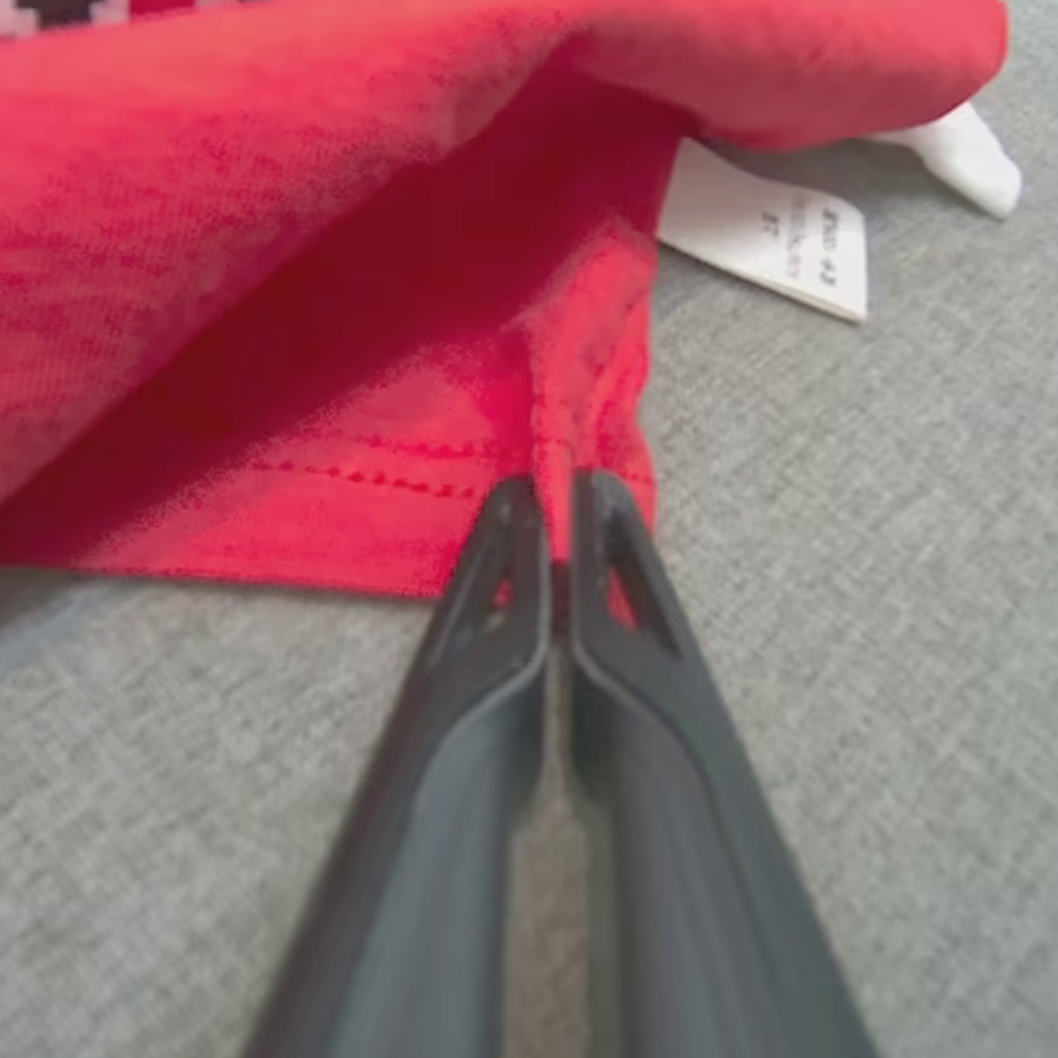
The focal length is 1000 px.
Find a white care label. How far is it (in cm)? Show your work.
Position in the image: (778, 232)
Opposite edges: (666, 189), (866, 269)
Apparent size = sqrt((866 - 666)^2 + (269 - 189)^2) = 215 px
Real size: about 3.0 cm
Depth = focal length * real size / apparent size = 1000 * 3.0 / 215 = 14.0 cm
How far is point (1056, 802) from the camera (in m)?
0.10
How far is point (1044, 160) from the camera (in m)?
0.17
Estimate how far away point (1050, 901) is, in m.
0.09
